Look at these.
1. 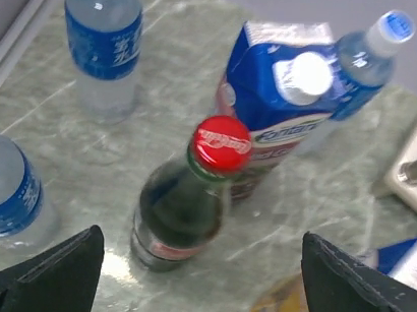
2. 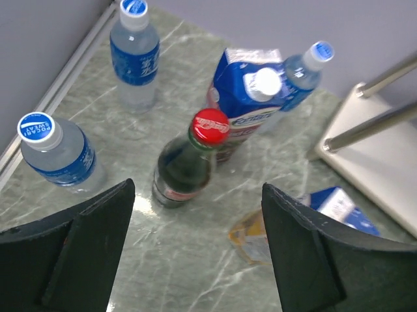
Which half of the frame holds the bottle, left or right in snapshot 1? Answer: Left.
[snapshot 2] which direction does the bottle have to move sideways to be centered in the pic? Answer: Right.
